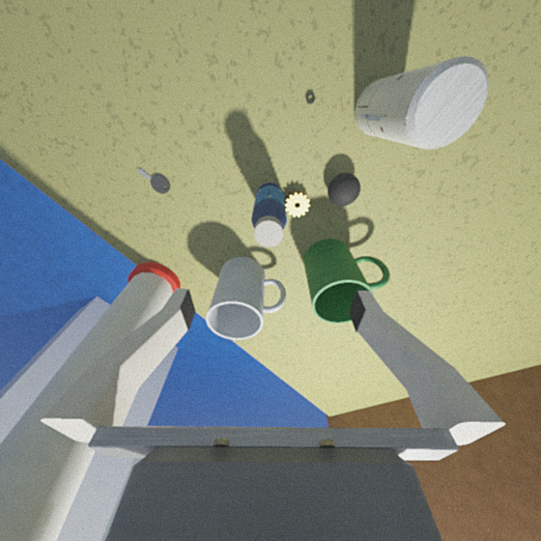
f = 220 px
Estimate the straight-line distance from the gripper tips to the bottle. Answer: 12.8 cm, roughly.
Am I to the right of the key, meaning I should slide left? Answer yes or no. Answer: yes
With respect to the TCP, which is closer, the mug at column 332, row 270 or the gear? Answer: The mug is nearest.
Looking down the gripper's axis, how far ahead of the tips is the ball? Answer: That'd be 19.0 cm.
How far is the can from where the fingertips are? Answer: The gap is 17.3 cm.
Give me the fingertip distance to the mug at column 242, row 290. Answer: roughly 19.1 cm
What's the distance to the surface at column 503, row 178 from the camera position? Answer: Its depth is about 30.6 cm.
